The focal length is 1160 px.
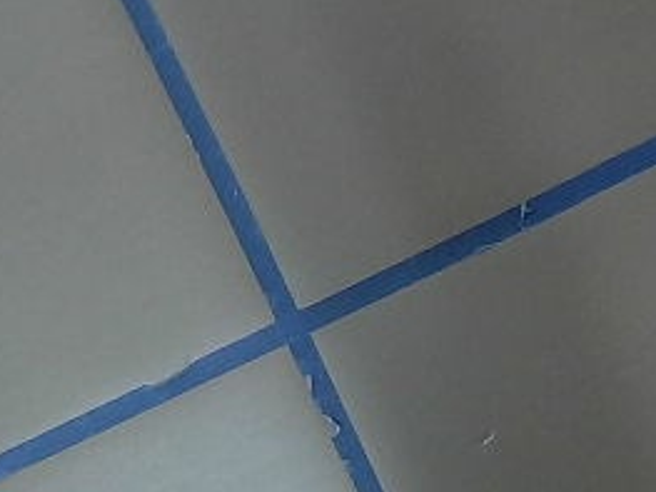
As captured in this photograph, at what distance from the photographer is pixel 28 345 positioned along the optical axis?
462 millimetres

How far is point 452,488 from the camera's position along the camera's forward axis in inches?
18.01

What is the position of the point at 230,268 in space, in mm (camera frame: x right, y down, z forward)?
(-39, 9, 461)

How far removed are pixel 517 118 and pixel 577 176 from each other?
0.03 meters

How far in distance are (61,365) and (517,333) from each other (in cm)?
18.3

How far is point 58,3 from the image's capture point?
46.5cm

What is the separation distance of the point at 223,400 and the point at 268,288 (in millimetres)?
49

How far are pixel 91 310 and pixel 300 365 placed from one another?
87 mm

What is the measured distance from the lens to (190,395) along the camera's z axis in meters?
0.46

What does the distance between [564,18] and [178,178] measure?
0.527 feet

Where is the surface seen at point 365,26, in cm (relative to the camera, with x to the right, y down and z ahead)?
(1.4, -8.4, 46.2)

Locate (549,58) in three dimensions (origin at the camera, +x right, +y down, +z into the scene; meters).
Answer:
(0.085, -0.071, 0.460)

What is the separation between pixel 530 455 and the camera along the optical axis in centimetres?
45.7

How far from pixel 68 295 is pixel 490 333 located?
0.17 meters

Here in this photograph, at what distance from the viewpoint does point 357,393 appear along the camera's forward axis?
45.9 centimetres

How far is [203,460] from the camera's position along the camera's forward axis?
0.46m

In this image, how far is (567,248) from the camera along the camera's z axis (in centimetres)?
45.8

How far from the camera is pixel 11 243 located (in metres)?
0.46
